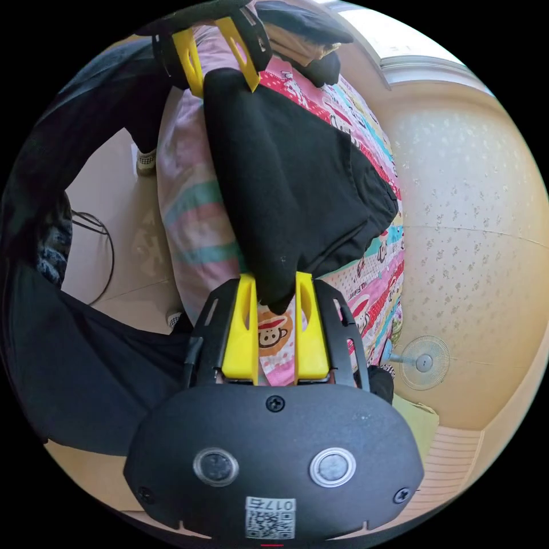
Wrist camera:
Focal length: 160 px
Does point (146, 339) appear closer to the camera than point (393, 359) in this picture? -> Yep.
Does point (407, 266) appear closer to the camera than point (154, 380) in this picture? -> Nope.
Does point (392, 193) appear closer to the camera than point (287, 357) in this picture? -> Nope.
